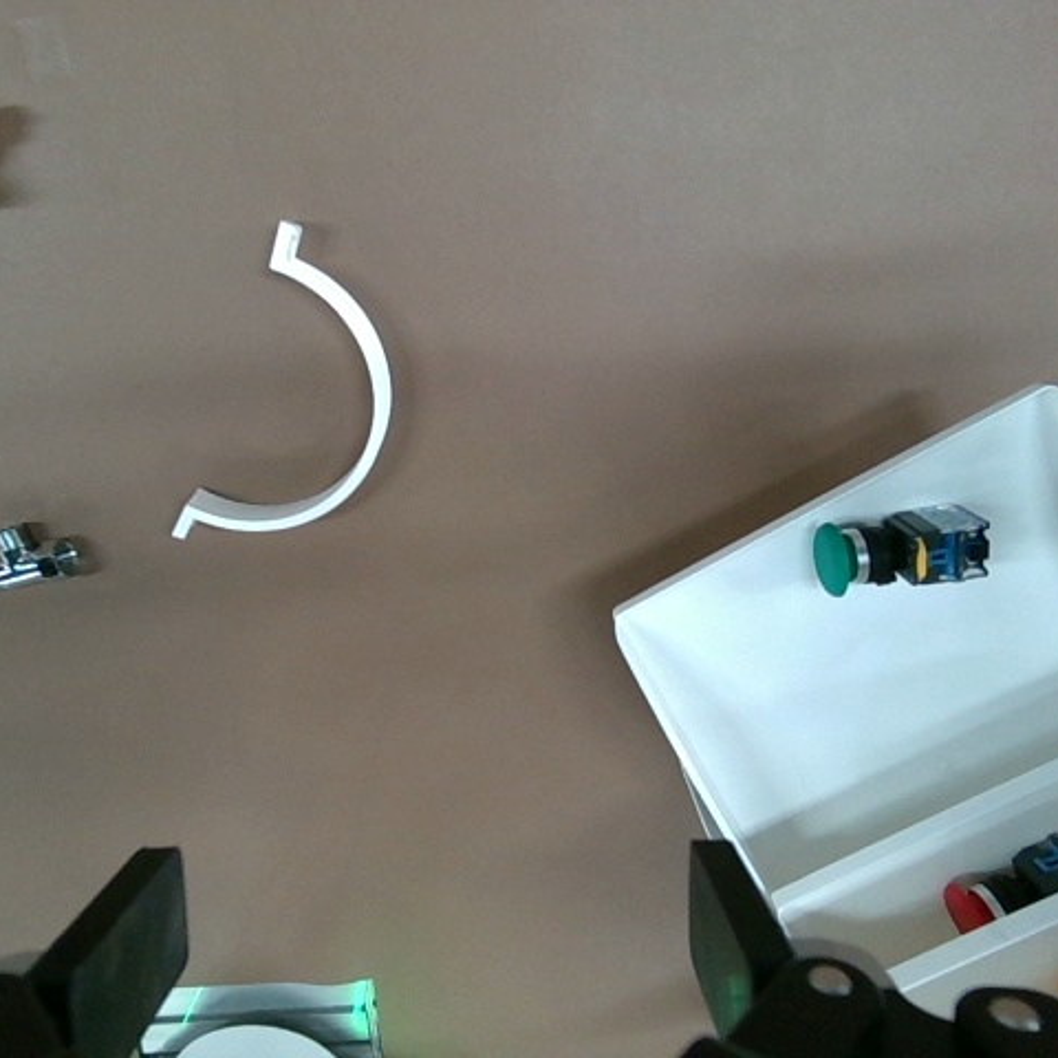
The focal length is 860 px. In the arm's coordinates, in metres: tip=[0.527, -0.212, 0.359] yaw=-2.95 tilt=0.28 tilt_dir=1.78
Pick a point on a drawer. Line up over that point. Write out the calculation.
Drawer: pixel (843, 730)
Where the gripper would land: (473, 420)
Error right in the image ≈ 0.209 m
Error up in the image ≈ -0.165 m
Image right, in the arm's axes = (cos(yaw), sin(yaw)) = (cos(-2.95), sin(-2.95)) = (-0.982, -0.190)
Image up, in the arm's axes = (-sin(yaw), cos(yaw)) = (0.190, -0.982)
Move = error right · image right + error up · image up = 0.209 · (-0.982, -0.190) + (-0.165) · (0.190, -0.982) = (-0.237, 0.122) m
New position = tip + move = (0.527, -0.212) + (-0.237, 0.122) = (0.290, -0.090) m
Distance to move = √((-0.237)² + 0.122²) = 0.267 m
Already lined up (within 0.02 m)? 0.267 ≥ 0.02, so no
